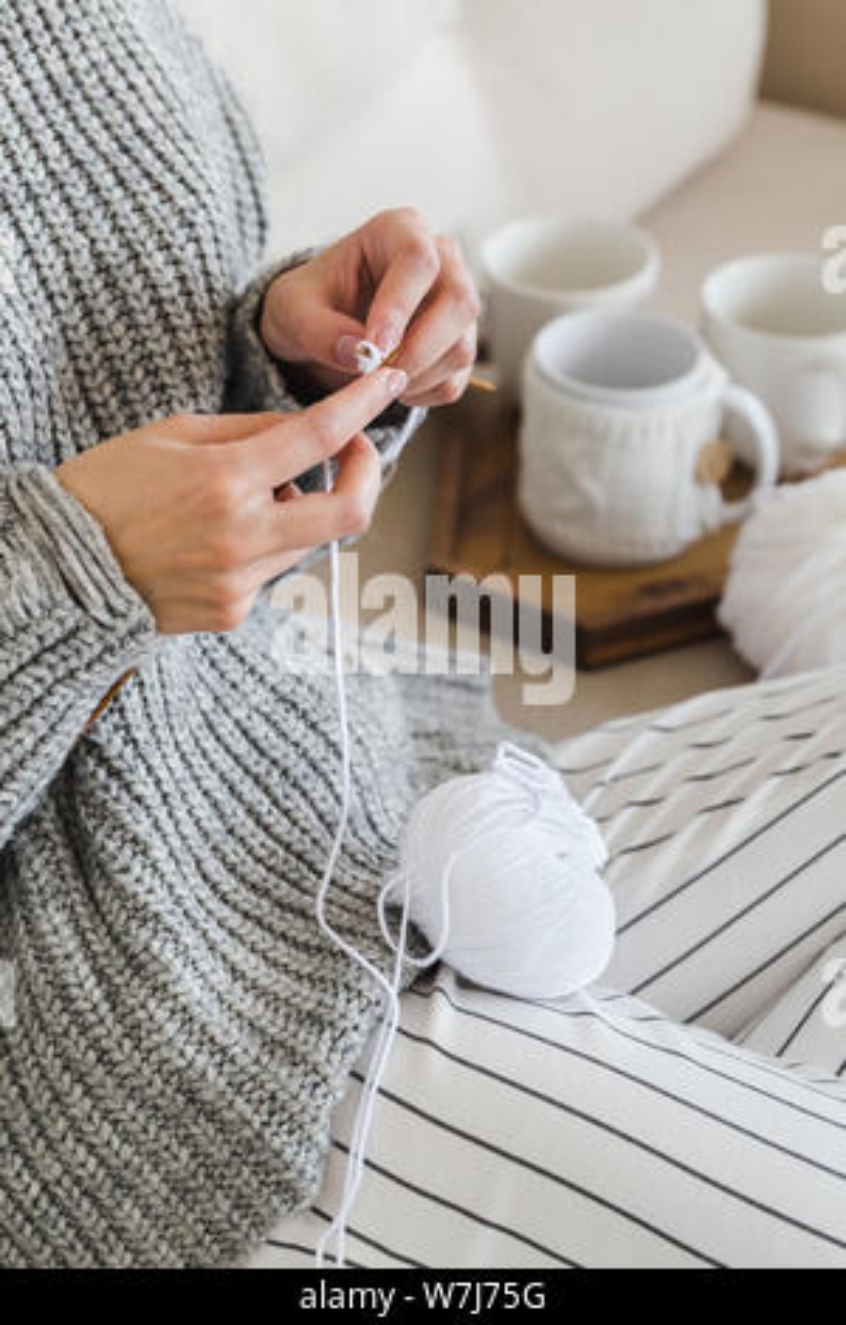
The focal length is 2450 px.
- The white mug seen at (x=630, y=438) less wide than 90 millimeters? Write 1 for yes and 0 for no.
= 0
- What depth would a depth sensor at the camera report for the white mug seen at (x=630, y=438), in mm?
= 1114
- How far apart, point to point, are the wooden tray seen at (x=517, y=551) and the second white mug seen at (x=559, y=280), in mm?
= 165
